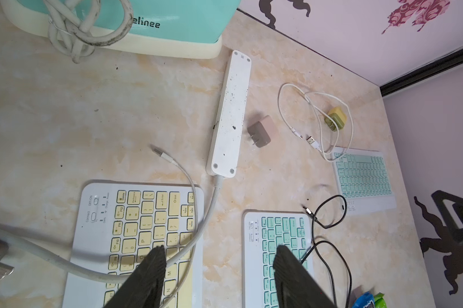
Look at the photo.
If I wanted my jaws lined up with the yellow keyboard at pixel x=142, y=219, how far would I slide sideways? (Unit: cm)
9 left
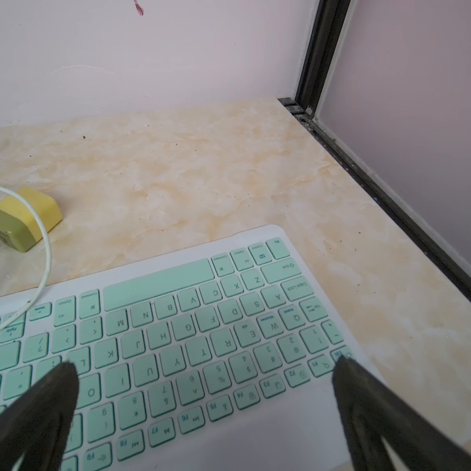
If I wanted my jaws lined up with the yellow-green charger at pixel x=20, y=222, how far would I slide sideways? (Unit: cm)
15 left
